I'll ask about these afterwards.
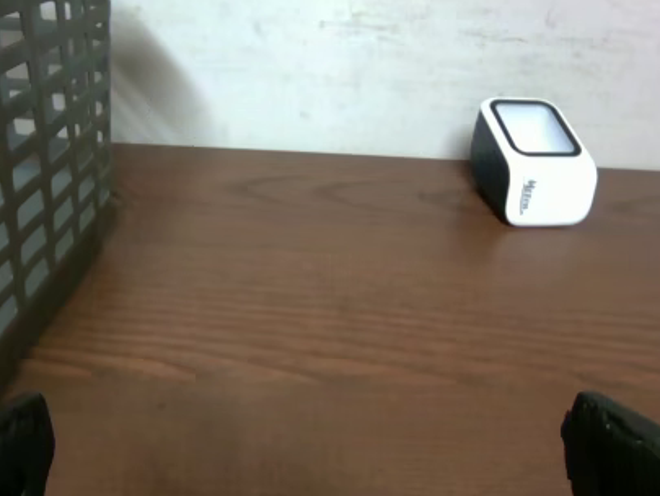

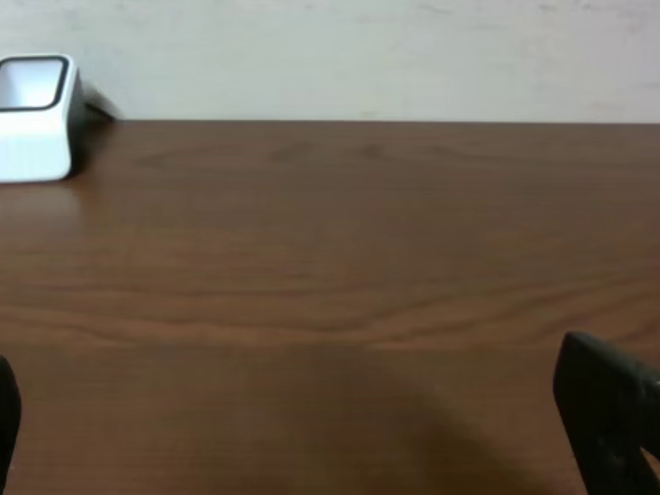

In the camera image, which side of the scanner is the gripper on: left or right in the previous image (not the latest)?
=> Left
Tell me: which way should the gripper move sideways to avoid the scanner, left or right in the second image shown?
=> Right
